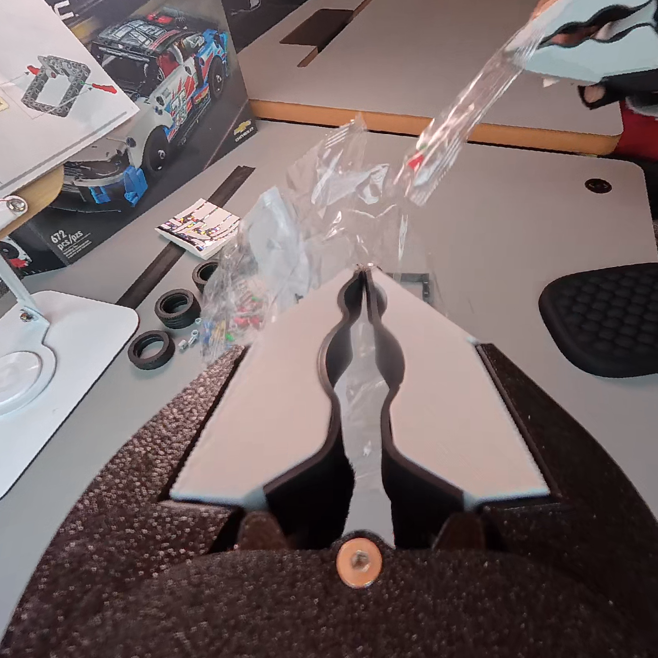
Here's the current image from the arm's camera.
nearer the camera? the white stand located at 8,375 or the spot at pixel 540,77 The white stand located at 8,375.
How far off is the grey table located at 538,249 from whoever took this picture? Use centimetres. Approximately 45.6 centimetres.
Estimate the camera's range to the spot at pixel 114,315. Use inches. Approximately 19.0 inches.
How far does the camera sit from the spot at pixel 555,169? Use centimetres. Approximately 54.2 centimetres.
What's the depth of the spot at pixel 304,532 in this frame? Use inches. Approximately 12.4 inches.
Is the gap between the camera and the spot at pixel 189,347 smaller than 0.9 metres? Yes.
